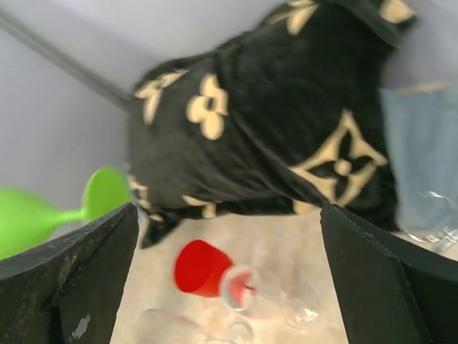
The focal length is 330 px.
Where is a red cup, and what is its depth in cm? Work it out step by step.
Position in the image: (201, 264)
Endpoints: (190, 293), (212, 245)
Apparent size = sqrt((212 - 190)^2 + (293 - 245)^2) = 53 px
Physical size: about 7.6 cm
Distance from the camera = focal length * physical size / apparent size = 330 * 7.6 / 53 = 47.3 cm
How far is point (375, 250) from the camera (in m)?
0.093
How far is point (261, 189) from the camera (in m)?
0.599
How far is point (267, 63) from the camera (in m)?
0.502
